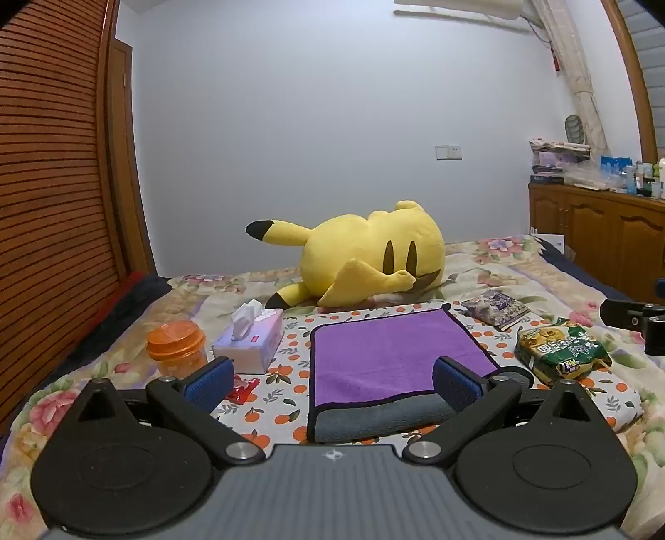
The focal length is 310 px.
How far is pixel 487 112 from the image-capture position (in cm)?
159.0

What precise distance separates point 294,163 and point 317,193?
23.2cm

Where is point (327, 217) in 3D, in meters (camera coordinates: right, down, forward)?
(-0.049, -0.421, 1.819)

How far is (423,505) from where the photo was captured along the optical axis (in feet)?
0.15

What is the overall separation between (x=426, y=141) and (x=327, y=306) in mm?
1409

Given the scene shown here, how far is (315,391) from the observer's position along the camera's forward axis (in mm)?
438

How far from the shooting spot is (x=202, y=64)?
1457mm

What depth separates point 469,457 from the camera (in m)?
0.06

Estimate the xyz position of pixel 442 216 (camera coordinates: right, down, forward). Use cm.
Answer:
(66.4, -44.5, 182.0)

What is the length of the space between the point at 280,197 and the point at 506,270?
1.33 meters

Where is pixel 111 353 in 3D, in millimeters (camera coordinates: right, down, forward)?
(-505, 147, 551)

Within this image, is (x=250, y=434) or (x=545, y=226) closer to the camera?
(x=250, y=434)

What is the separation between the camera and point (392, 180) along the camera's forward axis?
175.2cm

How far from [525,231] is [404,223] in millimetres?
1571

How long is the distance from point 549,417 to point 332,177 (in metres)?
1.81

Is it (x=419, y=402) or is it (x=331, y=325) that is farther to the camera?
(x=331, y=325)

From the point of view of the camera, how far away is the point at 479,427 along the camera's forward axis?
0.07 metres

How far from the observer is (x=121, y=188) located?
148.1 cm

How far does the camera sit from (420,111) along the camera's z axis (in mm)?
1612

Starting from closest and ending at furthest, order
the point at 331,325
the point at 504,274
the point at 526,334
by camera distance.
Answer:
1. the point at 526,334
2. the point at 331,325
3. the point at 504,274

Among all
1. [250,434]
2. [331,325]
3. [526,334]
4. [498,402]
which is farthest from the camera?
[331,325]

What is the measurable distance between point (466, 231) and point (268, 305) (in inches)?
59.62

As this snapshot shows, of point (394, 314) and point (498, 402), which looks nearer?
point (498, 402)
